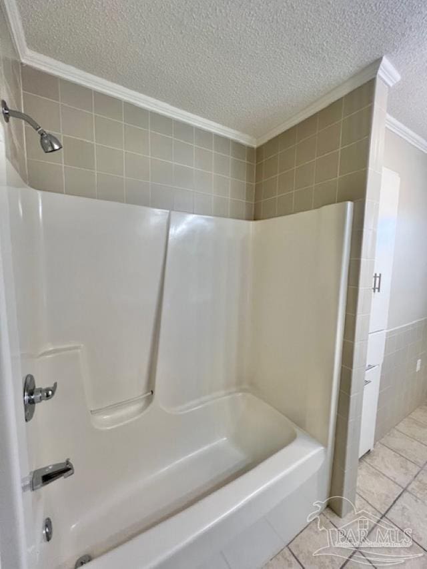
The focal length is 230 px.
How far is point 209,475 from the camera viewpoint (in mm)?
1379

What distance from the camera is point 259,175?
1766 millimetres

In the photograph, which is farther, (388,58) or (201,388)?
(201,388)

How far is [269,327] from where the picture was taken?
159 centimetres

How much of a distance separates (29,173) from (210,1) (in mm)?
1033

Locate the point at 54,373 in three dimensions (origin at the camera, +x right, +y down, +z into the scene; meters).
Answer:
(-0.76, 0.43, 1.09)

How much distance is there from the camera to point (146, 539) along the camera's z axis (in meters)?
0.75

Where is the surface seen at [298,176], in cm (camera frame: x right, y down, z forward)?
(54, -69, 146)

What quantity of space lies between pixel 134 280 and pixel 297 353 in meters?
1.06

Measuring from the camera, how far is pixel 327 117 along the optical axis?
1275mm

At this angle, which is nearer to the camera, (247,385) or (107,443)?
(107,443)

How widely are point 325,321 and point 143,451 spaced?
1270 millimetres

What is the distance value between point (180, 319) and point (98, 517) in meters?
1.05

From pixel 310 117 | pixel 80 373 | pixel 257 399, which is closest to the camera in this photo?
pixel 80 373

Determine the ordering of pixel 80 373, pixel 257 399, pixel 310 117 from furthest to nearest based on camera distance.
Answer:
pixel 257 399, pixel 310 117, pixel 80 373

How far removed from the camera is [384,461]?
5.31 ft

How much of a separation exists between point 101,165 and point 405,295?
239 centimetres

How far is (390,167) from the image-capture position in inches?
62.4

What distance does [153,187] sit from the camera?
1.42 meters

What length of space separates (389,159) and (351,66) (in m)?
0.79

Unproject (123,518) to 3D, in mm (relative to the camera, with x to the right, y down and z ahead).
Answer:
(-448, 1161, 1135)

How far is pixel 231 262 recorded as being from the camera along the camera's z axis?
165 centimetres

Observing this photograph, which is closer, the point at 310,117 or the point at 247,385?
the point at 310,117
